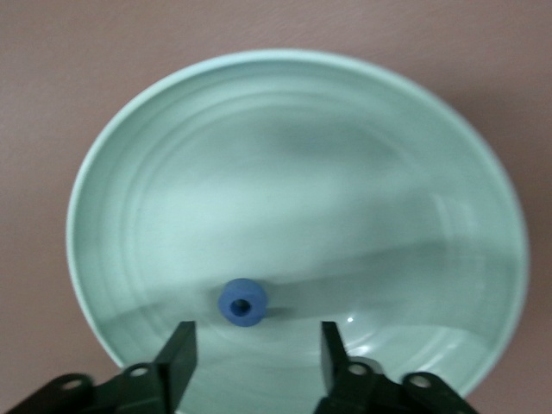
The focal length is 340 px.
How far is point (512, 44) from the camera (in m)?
0.125
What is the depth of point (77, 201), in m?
0.140
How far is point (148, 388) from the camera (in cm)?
10.3
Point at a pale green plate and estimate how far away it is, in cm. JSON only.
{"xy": [309, 174], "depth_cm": 14.8}
